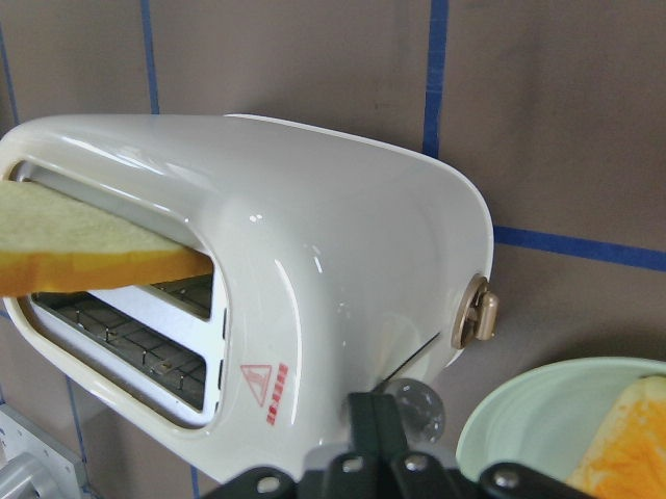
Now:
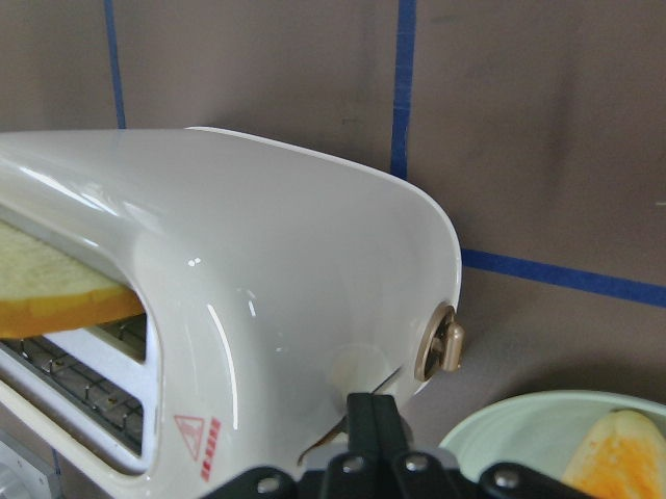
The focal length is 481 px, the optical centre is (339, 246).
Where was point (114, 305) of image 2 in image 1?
[180, 264]
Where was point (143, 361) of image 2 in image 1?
[207, 318]
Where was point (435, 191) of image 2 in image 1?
[466, 171]
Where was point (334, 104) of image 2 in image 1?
[367, 89]
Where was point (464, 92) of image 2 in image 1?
[496, 73]
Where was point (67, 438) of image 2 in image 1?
[127, 398]
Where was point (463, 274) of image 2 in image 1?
[494, 250]
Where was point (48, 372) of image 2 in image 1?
[104, 340]
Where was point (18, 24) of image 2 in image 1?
[53, 20]
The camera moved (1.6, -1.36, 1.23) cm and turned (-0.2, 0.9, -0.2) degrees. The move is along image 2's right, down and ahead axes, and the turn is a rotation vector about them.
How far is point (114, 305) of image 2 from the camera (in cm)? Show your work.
Same point in image 1: (180, 264)
Lens distortion: small
Without the rotation = (180, 264) rotated by (0.2, -0.9, 0.2) degrees = (172, 262)
Parallax in x = 172 - 114 = 58 px
Pixels from centre = 172 - 339 = -167 px
Depth = (focal length × move right - pixels from centre × move ahead) / parallax = (481 × 1.6 - (-167) × 1.23) / 58 = (769.6 - (-205.41)) / 58 = 975.01 / 58 = 16.8 cm
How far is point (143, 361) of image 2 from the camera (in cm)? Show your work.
Same point in image 1: (207, 318)
Lens distortion: small
Without the rotation = (207, 318) rotated by (0.2, -0.9, 0.2) degrees = (199, 316)
Parallax in x = 199 - 143 = 56 px
Pixels from centre = 199 - 339 = -140 px
Depth = (focal length × move right - pixels from centre × move ahead) / parallax = (481 × 1.6 - (-140) × 1.23) / 56 = (769.6 - (-172.2)) / 56 = 941.8 / 56 = 16.8 cm
